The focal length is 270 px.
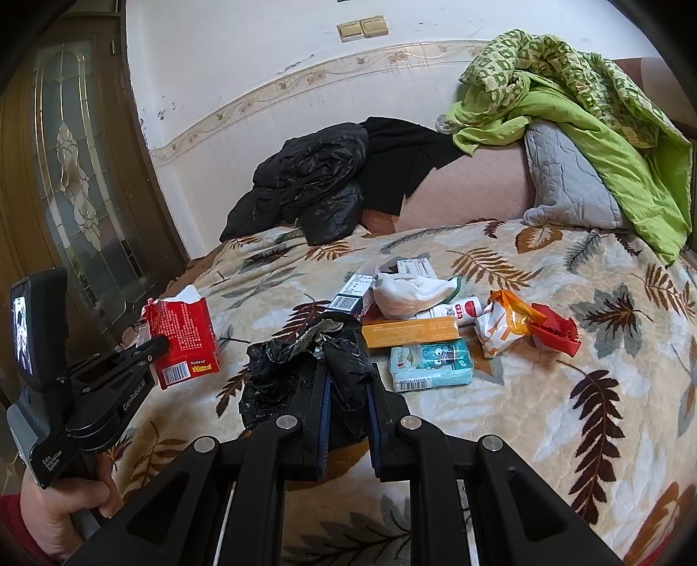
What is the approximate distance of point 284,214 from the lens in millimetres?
691

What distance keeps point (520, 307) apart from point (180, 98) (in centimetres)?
138.8

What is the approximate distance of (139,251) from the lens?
859 mm

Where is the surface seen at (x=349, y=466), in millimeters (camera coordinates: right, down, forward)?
(5, 130, 184)

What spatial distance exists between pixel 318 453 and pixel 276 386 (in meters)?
0.073

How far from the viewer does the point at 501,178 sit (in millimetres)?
542

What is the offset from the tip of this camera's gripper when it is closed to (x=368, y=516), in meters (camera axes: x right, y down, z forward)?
(0.016, 0.114, 0.013)

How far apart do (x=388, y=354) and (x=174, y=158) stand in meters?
1.275

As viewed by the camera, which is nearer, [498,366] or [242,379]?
[498,366]

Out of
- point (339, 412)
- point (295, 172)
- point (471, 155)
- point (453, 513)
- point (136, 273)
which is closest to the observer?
point (453, 513)

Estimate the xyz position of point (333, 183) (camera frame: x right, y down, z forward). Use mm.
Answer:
(-25, -292, 616)

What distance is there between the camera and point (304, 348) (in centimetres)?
13.2

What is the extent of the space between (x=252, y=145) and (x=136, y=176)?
0.544 meters

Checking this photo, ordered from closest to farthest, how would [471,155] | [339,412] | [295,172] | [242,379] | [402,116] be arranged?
[339,412]
[242,379]
[471,155]
[295,172]
[402,116]

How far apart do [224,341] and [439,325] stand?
0.292 meters

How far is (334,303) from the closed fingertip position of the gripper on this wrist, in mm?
182

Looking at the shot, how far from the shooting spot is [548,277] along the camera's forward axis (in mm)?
307

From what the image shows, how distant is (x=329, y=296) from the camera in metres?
0.430

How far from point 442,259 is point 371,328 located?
0.808 feet

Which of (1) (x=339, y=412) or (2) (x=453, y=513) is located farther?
(1) (x=339, y=412)

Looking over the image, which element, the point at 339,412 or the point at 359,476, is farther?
the point at 359,476

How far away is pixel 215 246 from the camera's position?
1.170m

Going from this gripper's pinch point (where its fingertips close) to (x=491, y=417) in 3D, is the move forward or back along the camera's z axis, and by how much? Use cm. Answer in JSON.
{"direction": "forward", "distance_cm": 5.6}

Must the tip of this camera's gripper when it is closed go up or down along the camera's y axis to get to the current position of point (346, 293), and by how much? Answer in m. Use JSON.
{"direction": "up", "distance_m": 0.046}

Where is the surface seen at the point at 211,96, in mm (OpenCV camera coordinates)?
(-544, -849, 760)

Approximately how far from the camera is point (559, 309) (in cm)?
25.4

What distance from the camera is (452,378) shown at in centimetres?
22.1
